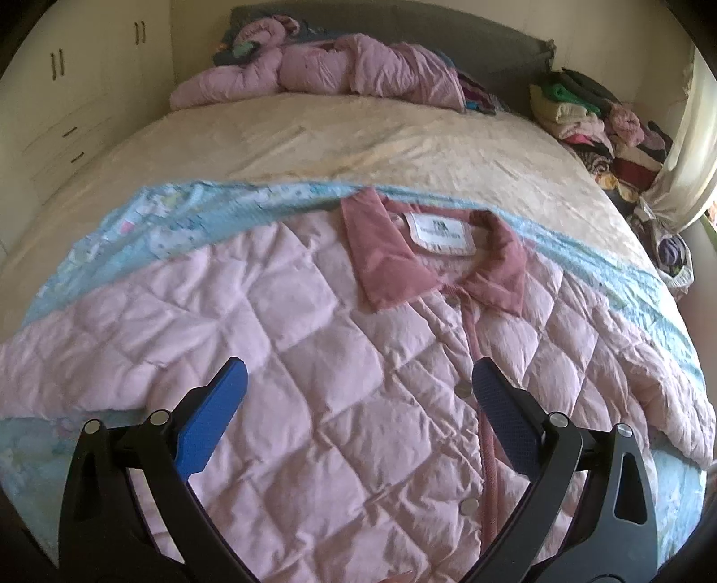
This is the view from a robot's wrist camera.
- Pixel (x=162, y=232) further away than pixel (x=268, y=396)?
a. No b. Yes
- b.
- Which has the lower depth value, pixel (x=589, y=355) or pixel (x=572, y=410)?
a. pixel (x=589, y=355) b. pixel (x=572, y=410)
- b.
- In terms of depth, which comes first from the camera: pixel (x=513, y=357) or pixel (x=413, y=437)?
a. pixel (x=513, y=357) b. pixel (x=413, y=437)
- b.
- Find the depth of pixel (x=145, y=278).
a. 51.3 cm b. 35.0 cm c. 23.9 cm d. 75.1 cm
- c.
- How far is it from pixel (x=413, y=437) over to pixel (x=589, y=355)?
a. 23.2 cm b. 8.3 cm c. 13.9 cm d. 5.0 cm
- a.
